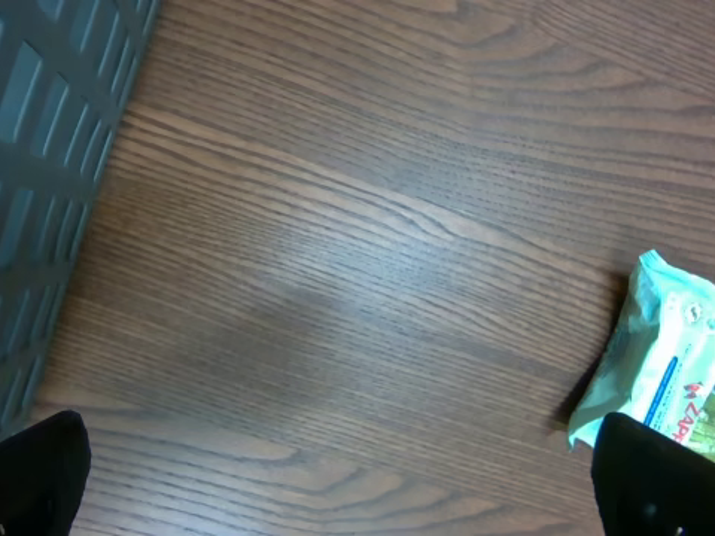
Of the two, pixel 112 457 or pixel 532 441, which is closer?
pixel 112 457

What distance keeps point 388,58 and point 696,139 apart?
0.206 m

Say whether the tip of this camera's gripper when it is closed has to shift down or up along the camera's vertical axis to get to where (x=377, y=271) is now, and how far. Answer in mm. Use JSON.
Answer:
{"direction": "up", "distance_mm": 32}

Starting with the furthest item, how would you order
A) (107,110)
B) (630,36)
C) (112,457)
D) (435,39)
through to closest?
1. (630,36)
2. (435,39)
3. (112,457)
4. (107,110)

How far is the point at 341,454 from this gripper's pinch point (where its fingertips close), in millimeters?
206

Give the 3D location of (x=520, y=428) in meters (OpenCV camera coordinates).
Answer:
(0.101, 0.099, 0.304)

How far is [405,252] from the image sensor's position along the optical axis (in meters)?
0.290

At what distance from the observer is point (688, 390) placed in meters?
0.285

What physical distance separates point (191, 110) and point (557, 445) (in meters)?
0.300

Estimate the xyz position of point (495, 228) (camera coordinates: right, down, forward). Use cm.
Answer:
(8.3, -2.4, 29.9)

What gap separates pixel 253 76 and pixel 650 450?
0.860 feet

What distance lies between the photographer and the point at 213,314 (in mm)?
273

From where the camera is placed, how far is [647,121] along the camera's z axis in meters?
0.314

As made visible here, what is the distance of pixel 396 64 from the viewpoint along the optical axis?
287 mm

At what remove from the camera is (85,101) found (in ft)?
0.577

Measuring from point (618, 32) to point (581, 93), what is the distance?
46 mm

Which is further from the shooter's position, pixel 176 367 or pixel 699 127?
pixel 699 127

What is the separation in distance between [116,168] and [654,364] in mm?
323

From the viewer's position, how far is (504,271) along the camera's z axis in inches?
11.81

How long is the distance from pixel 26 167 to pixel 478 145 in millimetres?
236

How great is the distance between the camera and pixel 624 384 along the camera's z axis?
288mm

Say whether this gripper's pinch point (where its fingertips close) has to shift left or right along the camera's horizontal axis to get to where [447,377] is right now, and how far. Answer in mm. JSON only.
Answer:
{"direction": "right", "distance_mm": 60}

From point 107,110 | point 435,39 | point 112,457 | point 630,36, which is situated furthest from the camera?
point 630,36

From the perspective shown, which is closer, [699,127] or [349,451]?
[349,451]

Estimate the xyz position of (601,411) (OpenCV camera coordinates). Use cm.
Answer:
(14.2, 8.4, 28.7)

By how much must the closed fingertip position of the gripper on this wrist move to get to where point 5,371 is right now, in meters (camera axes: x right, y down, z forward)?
(-0.131, 0.006, 0.084)

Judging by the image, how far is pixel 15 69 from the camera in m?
0.122
